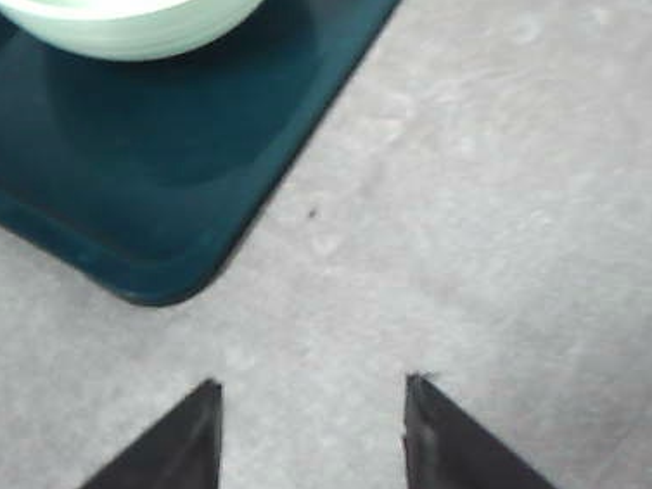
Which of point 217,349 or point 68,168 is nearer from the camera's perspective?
point 217,349

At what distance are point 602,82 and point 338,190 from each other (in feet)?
0.37

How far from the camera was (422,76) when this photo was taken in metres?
0.31

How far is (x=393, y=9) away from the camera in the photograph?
32.2cm

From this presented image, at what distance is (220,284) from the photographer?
27.7cm

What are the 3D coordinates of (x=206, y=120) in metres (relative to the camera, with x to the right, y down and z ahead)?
(-0.046, -0.049, 0.302)

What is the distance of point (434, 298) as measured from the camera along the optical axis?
0.27 m

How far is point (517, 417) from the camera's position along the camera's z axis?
0.838 ft

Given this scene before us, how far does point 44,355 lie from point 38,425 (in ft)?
0.08

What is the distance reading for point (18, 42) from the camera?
0.32 metres

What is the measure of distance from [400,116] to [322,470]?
0.444 ft

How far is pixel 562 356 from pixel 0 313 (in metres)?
0.19

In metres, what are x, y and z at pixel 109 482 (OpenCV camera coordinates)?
(-0.025, 0.027, 0.091)

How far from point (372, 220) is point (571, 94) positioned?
0.308 ft

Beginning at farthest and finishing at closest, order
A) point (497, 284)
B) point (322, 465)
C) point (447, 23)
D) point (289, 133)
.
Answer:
1. point (447, 23)
2. point (289, 133)
3. point (497, 284)
4. point (322, 465)

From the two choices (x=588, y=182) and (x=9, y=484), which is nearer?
(x=9, y=484)

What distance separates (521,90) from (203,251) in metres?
0.14

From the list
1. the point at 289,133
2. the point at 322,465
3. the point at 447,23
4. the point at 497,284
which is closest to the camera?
the point at 322,465

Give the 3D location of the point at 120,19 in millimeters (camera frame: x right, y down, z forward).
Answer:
(-65, -71, 245)

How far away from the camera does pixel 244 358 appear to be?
0.875ft

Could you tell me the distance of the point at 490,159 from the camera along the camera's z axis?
29.3 cm

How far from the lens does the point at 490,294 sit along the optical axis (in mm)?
272

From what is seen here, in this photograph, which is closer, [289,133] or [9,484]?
[9,484]
